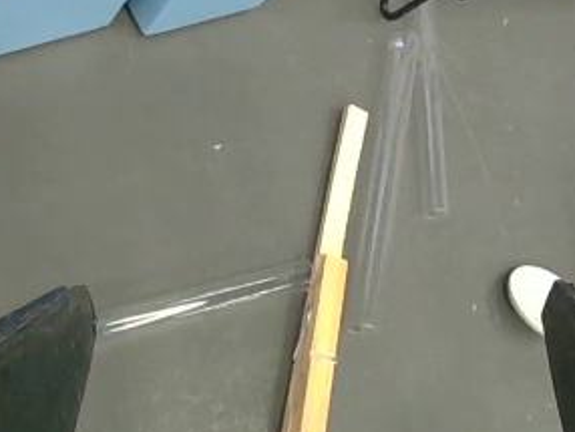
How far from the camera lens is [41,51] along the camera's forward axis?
1.149 ft

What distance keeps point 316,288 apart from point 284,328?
0.96 inches

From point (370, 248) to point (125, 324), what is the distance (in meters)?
0.136

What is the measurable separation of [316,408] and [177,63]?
0.577ft

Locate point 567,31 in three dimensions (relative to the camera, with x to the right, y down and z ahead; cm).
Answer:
(19.5, -12.9, 53.9)

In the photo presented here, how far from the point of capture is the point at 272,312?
1.223 ft

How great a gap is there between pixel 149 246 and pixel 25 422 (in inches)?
9.27

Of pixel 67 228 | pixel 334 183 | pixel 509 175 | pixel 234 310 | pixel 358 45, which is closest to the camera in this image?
pixel 67 228

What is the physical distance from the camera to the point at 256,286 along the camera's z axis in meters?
0.372

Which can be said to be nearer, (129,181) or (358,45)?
(129,181)

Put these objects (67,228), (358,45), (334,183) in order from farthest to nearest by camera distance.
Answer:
(358,45) > (334,183) > (67,228)

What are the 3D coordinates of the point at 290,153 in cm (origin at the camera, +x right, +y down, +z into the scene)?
(0.2, -3.2, 40.0)

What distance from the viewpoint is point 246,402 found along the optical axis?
0.355 meters

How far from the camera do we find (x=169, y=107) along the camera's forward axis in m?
0.374

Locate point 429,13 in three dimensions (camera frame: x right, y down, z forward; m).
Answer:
(0.087, -0.124, 0.476)

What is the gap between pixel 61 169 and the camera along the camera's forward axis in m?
0.341

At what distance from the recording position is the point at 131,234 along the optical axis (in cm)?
34.9

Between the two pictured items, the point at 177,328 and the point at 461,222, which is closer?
the point at 177,328

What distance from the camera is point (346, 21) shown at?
0.441m

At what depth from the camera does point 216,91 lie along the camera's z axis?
38.8 cm

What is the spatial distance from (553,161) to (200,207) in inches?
9.81

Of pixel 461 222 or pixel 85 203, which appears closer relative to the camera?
pixel 85 203

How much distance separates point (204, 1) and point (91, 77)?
0.062 meters
